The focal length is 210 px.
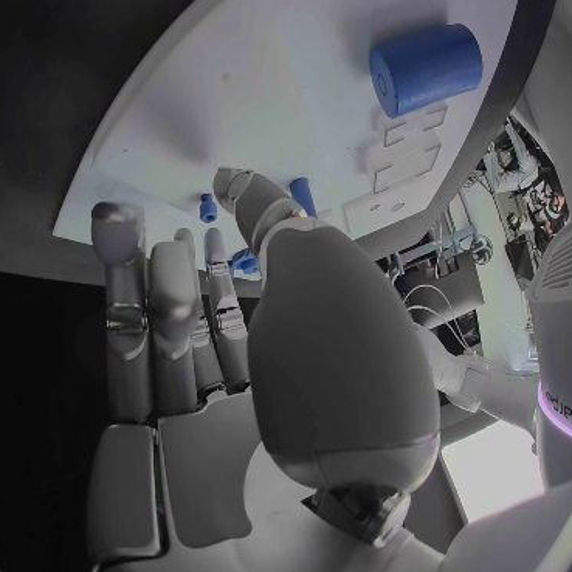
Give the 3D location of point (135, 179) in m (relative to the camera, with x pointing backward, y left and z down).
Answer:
(-0.090, 0.083, -0.047)

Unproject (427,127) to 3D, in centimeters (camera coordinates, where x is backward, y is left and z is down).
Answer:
(-12.4, -11.3, -9.5)

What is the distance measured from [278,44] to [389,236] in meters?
0.479

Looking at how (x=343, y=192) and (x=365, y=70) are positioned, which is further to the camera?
(x=343, y=192)

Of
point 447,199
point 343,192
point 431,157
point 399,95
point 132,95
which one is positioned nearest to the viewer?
point 132,95

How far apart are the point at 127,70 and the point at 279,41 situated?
0.229ft

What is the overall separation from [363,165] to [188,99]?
15.9cm

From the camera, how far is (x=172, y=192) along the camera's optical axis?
0.373 ft

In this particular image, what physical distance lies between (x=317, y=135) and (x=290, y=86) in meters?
0.044

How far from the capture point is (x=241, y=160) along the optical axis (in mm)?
113

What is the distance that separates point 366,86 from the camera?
3.89 inches

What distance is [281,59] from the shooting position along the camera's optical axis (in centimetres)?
6.8

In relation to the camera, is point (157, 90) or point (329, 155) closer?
point (157, 90)

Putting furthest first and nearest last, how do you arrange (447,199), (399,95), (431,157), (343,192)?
(447,199) → (343,192) → (431,157) → (399,95)

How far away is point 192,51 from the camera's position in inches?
1.97

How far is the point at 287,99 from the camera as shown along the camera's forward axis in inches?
3.48

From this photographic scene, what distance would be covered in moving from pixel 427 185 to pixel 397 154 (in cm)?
14.8

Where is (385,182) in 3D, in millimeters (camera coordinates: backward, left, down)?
(-171, -93, -75)

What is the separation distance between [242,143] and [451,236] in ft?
5.495

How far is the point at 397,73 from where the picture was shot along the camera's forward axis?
70 millimetres

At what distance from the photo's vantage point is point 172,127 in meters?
0.075

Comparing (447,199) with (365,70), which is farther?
(447,199)

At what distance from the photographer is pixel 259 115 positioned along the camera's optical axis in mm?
90
